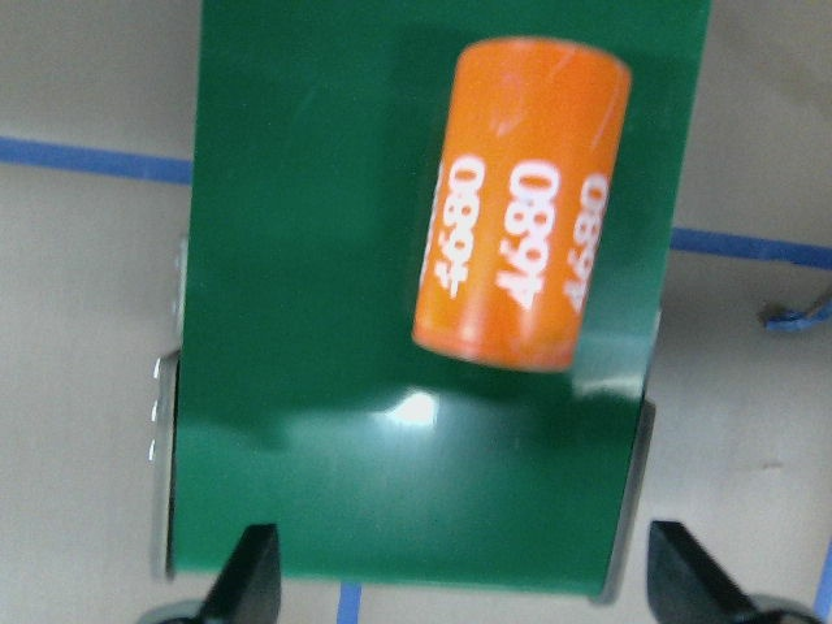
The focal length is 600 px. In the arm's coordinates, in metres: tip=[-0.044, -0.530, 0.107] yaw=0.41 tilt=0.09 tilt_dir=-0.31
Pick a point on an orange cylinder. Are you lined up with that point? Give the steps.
Orange cylinder: at (536, 117)
Spot straight below the gripper: (448, 468)
Error right in the image ≈ 0.018 m
Error up in the image ≈ 0.108 m
Image right, in the arm's axes = (cos(yaw), sin(yaw)) = (cos(0.41), sin(0.41)) = (0.917, 0.399)
Image up, in the arm's axes = (-sin(yaw), cos(yaw)) = (-0.399, 0.917)
Move = error right × image right + error up × image up = 0.018 × (0.917, 0.399) + 0.108 × (-0.399, 0.917) = (-0.027, 0.106) m
Target = tip + move = (-0.044, -0.530) + (-0.027, 0.106) = (-0.071, -0.424) m
Distance to move = √((-0.027)² + 0.106²) = 0.109 m
Lined up (within 0.02 m)? 0.109 ≥ 0.02, so no
